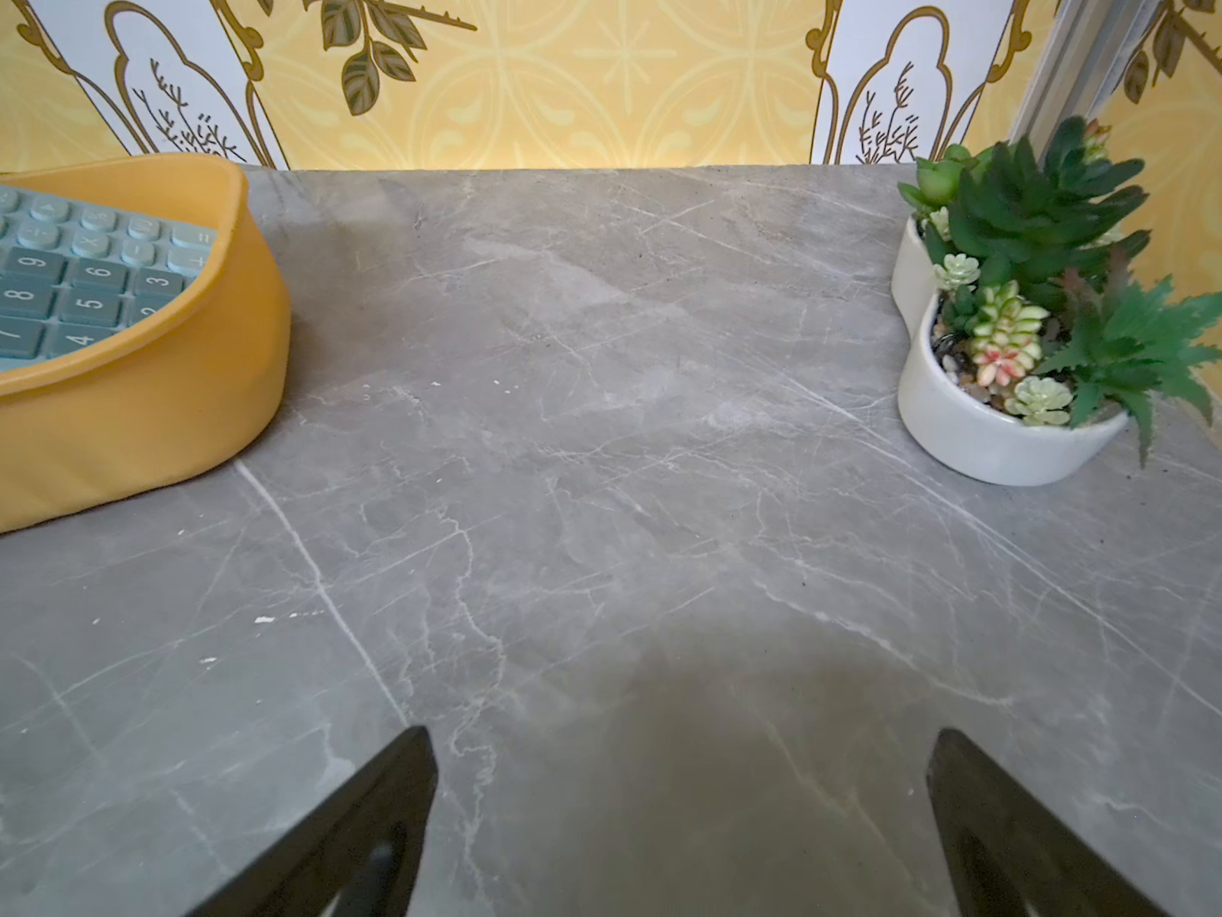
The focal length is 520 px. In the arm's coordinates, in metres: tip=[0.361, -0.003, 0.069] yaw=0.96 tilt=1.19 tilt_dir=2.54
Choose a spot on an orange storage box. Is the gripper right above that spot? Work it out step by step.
Orange storage box: pixel (53, 437)
Going straight down, the gripper lands at: (665, 824)
Gap right in the picture ~ -0.209 m
Gap up in the picture ~ 0.093 m
Picture right, in the arm's axes = (cos(yaw), sin(yaw)) = (cos(0.96), sin(0.96)) = (0.574, 0.819)
Picture up, in the arm's axes = (-sin(yaw), cos(yaw)) = (-0.819, 0.574)
Move = gap right * picture right + gap up * picture up = -0.209 * (0.574, 0.819) + 0.093 * (-0.819, 0.574) = (-0.196, -0.118) m
New position = tip + move = (0.361, -0.003) + (-0.196, -0.118) = (0.165, -0.121) m
Distance to move = sqrt((-0.196)**2 + (-0.118)**2) = 0.229 m
Lined up (within 0.02 m)? 0.229 >= 0.02, so no
